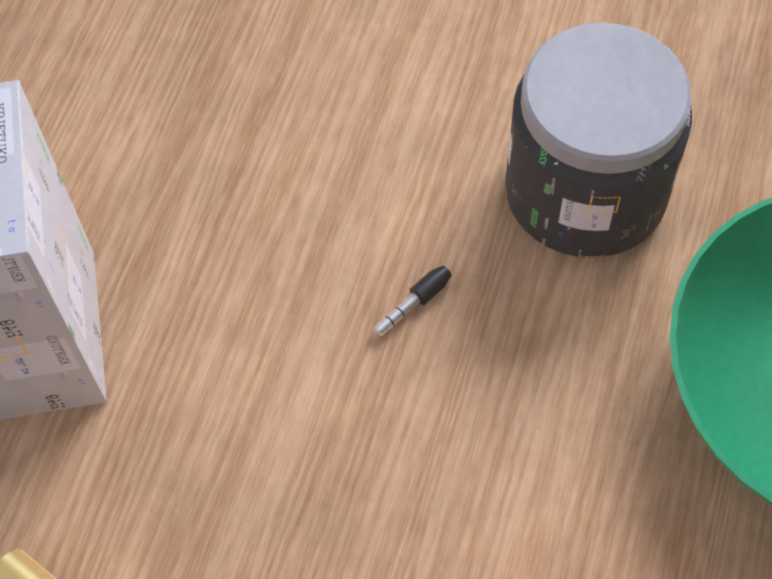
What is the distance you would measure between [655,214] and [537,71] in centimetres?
10.4

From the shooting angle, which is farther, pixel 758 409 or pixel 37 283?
pixel 758 409

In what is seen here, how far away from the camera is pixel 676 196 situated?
30.07 inches

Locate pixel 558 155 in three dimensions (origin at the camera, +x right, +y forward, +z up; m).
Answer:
(0.084, 0.673, 0.065)

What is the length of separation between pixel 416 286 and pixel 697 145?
184 mm

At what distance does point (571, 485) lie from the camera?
2.260 ft

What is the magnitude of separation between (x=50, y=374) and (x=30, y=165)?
11.7 cm

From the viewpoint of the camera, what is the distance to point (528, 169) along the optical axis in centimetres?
69.9

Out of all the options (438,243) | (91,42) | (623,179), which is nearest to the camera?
(623,179)

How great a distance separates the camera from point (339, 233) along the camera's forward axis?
75.7 cm

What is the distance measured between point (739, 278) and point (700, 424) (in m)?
0.104

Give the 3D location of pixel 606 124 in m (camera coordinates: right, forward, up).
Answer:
(0.107, 0.669, 0.080)

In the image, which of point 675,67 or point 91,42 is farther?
point 91,42

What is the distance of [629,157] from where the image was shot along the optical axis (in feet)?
2.172

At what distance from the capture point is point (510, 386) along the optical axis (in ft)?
2.342

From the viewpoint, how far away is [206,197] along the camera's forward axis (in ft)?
2.526

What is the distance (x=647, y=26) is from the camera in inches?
32.17

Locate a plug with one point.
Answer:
(416,297)
